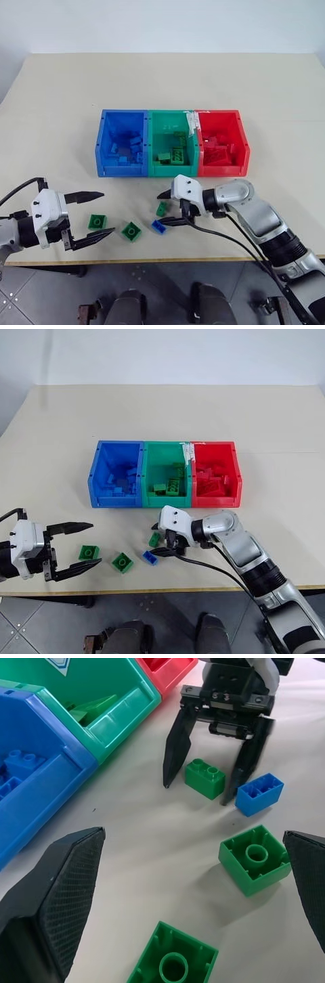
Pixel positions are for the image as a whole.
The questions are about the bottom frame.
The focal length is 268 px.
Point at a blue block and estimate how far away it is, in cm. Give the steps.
Pixel: (259, 793)
Endpoints: (236, 806), (281, 781)
Size in pixels = √((281 − 236)² + (806 − 781)²) = 51 px
Actual size ≈ 3.8 cm
Depth = focal length × actual size ÷ size in pixels = 268 × 3.8 ÷ 51 = 20.0 cm
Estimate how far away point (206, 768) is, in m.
0.23
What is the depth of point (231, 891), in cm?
16.6
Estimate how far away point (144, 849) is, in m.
0.20
